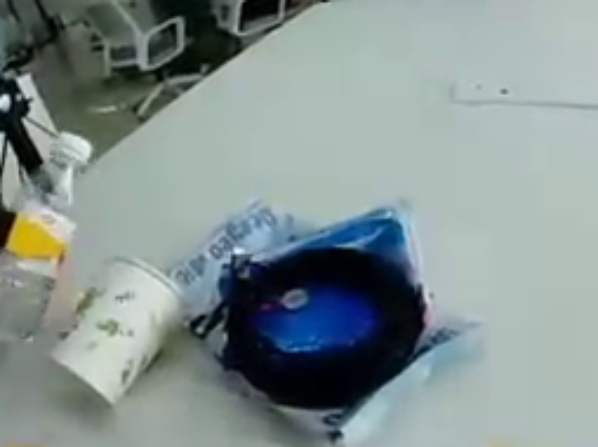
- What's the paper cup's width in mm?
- 57 millimetres.
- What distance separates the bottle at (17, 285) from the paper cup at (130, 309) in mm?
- 102 millimetres.
